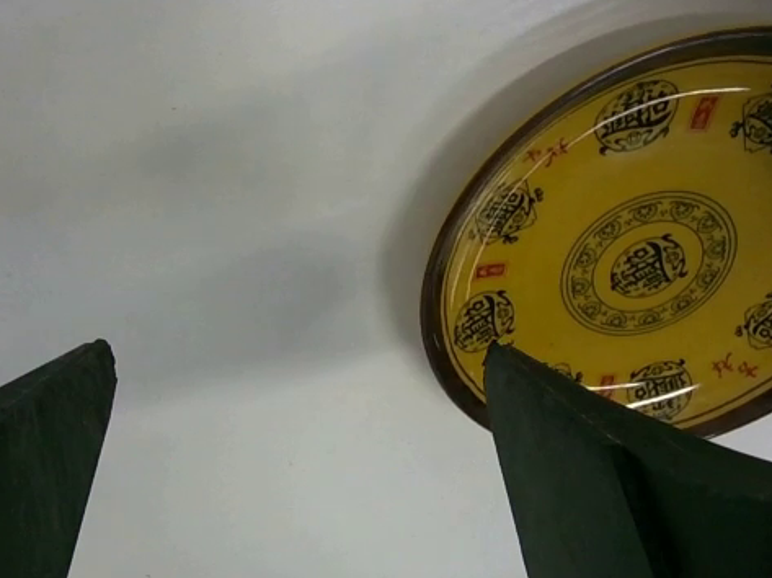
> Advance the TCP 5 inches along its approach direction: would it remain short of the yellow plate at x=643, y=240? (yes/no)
no
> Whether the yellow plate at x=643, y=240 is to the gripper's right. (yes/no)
yes
